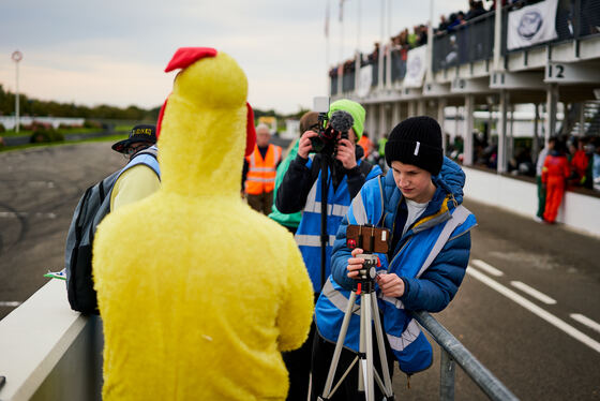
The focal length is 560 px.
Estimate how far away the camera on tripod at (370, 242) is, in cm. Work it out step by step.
Endpoints: (346, 240), (389, 240)
True span ≈ 18.4 cm
Span in the image = 389 − 346 = 43 px
Depth = focal length × true span / span in the image = 560 × 18.4 / 43 = 239.6 cm
